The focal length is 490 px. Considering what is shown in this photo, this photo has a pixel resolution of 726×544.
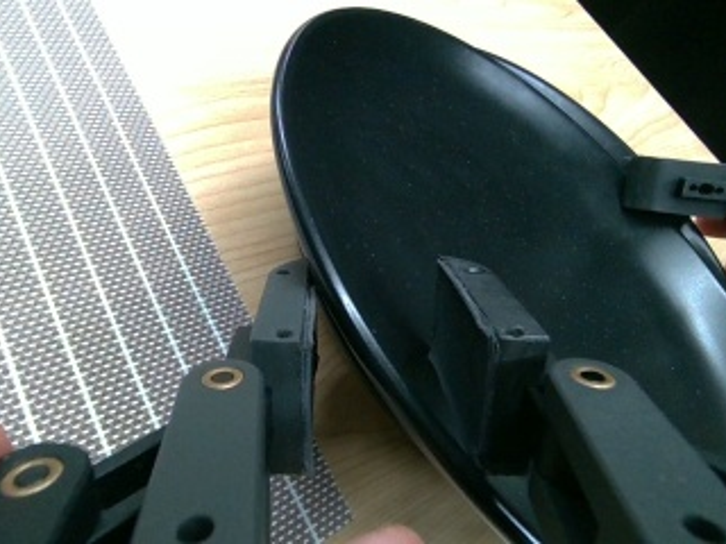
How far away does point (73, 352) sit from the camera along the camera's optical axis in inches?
4.81

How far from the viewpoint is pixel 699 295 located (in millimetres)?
219

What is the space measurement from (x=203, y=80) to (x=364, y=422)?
146 mm

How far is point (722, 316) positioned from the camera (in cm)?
21.4

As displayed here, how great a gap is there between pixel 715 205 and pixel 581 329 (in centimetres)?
8.6

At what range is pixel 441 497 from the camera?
0.504ft

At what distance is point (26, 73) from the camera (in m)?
0.155

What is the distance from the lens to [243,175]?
7.09 inches

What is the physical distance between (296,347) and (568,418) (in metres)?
0.039

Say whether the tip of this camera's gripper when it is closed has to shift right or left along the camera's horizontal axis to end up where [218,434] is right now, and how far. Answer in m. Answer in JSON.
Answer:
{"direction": "left", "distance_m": 0.020}

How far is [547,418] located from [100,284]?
11.9 centimetres

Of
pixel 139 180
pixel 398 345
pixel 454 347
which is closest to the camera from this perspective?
pixel 454 347

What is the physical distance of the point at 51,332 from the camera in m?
0.122

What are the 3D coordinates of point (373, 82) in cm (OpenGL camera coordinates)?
(0.4, 7.2, -18.6)

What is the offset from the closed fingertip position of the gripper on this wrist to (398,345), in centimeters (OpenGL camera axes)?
(0.6, -1.1, -1.1)

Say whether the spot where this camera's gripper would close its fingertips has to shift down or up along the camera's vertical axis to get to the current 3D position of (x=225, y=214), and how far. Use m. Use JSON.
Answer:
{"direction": "up", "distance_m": 0.027}

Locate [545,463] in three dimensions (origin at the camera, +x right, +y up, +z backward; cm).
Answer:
(2.7, -2.8, -7.3)

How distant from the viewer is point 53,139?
0.488 ft

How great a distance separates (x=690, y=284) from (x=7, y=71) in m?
0.275

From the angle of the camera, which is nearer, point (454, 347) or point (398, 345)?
point (454, 347)

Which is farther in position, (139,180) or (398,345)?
(139,180)

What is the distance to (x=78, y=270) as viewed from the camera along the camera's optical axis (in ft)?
0.436

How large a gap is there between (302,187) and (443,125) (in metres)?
0.116

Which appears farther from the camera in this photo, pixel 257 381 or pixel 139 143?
pixel 139 143

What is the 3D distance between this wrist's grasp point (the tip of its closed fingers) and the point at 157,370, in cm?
6.4

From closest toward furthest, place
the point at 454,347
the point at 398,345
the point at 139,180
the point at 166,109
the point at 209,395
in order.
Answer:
the point at 209,395
the point at 454,347
the point at 398,345
the point at 139,180
the point at 166,109

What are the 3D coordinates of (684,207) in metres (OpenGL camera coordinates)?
(0.138, 0.028, -0.220)
